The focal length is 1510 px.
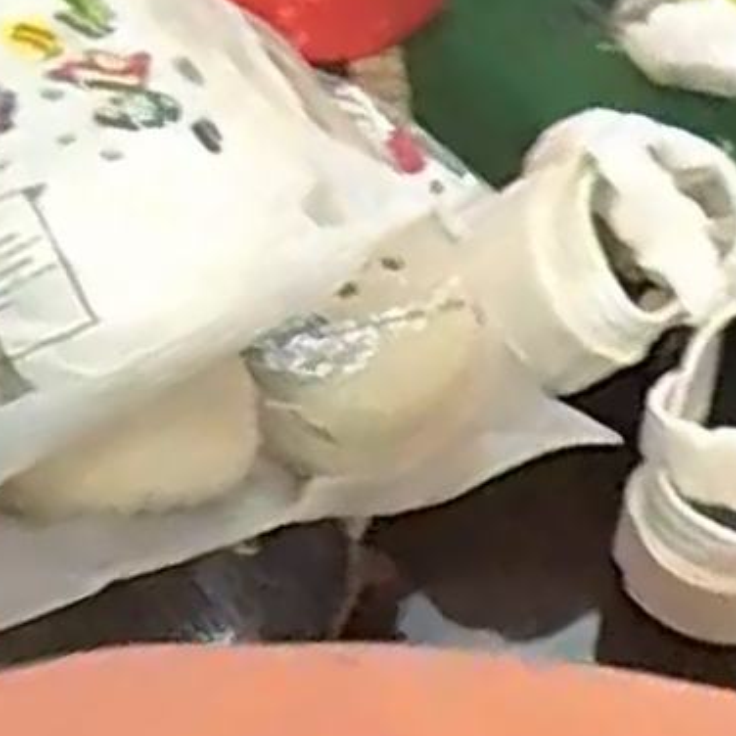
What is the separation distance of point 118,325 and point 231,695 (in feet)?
0.605

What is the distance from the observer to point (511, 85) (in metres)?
1.124

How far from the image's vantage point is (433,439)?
0.602m

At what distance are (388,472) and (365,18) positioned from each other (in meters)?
0.553

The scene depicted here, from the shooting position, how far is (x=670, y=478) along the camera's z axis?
2.281ft

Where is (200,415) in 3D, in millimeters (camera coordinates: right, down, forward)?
(-62, 18, 566)

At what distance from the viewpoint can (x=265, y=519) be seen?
1.866 feet

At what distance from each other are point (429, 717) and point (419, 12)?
0.815 metres

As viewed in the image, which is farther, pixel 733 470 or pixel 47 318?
pixel 733 470

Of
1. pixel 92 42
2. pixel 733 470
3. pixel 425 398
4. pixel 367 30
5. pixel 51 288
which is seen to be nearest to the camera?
pixel 51 288

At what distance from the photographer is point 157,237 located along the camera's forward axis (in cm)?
50.4

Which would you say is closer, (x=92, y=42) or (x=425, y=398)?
(x=92, y=42)

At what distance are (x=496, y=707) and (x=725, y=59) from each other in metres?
0.778

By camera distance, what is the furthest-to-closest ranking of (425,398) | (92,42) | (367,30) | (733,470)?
(367,30) → (733,470) → (425,398) → (92,42)

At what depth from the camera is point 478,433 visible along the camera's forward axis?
62.1 centimetres

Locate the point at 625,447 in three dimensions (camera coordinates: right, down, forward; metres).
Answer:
(0.123, 0.038, 0.720)

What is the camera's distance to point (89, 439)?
1.804ft

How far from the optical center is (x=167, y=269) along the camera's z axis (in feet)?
1.652

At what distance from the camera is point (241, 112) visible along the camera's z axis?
533 mm

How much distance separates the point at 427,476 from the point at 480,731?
0.267m

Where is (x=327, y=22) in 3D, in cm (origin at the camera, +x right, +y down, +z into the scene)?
(-2.8, -24.4, 106.1)

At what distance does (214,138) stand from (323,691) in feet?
0.777

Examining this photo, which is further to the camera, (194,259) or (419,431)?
(419,431)
